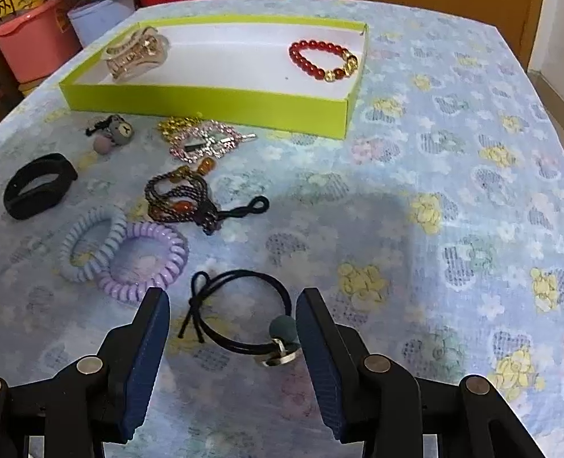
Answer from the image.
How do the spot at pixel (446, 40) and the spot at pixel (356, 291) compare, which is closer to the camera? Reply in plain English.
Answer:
The spot at pixel (356, 291), I think.
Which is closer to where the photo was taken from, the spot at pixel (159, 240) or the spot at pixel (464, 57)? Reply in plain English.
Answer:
The spot at pixel (159, 240), by the look of it.
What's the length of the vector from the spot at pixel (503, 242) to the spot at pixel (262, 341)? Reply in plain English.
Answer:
They're about 15.0 centimetres apart.
